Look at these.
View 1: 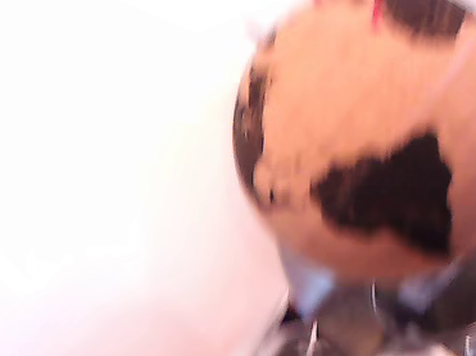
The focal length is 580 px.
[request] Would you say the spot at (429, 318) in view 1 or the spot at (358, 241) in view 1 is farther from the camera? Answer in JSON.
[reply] {"value": "spot at (429, 318) in view 1"}
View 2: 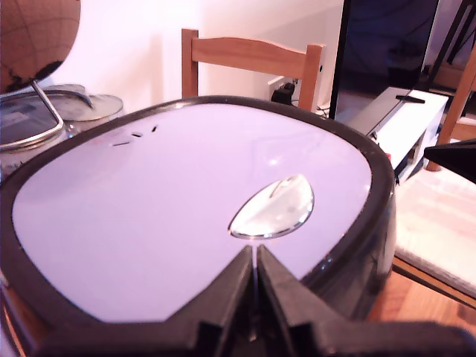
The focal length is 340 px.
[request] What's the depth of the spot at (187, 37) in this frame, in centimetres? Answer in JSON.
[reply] {"value_cm": 79.5}
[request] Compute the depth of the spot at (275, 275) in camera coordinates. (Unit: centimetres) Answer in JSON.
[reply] {"value_cm": 10.3}
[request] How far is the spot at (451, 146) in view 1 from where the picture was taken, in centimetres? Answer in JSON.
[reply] {"value_cm": 37.4}
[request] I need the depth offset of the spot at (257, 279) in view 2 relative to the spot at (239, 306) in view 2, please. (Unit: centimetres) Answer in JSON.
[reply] {"value_cm": 2.5}
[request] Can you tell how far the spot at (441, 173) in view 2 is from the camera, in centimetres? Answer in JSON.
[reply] {"value_cm": 108.4}
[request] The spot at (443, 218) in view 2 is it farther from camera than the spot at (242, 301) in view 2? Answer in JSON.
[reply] {"value": true}
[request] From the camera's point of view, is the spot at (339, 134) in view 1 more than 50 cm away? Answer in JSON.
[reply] {"value": false}
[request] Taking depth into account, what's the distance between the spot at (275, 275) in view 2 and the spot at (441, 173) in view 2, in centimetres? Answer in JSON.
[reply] {"value_cm": 116.8}
